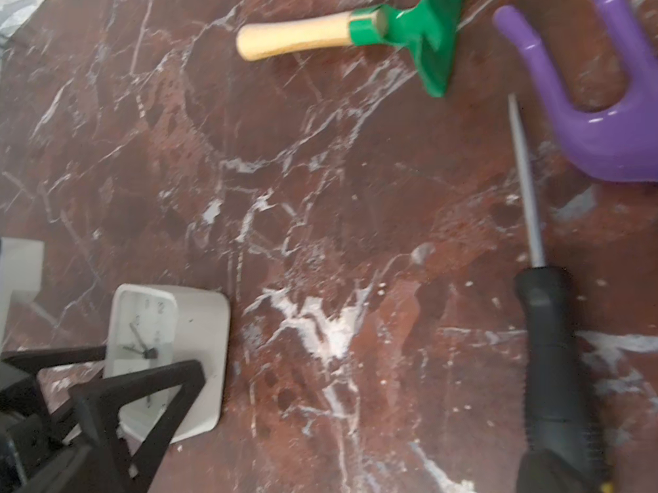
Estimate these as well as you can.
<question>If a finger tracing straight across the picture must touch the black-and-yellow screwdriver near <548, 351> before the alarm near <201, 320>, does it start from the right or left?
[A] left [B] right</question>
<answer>B</answer>
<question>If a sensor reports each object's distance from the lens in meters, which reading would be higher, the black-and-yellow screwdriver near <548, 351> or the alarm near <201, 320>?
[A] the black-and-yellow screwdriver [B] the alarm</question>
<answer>B</answer>
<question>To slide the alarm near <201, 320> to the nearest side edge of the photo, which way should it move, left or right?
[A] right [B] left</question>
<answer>B</answer>
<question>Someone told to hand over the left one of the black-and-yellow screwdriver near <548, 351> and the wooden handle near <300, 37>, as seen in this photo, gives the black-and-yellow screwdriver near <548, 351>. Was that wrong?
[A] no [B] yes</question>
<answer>B</answer>
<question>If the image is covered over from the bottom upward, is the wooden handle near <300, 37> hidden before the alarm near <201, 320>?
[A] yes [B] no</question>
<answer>B</answer>
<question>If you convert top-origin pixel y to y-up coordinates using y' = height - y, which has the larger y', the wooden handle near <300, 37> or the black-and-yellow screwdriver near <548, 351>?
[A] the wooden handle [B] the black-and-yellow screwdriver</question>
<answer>A</answer>
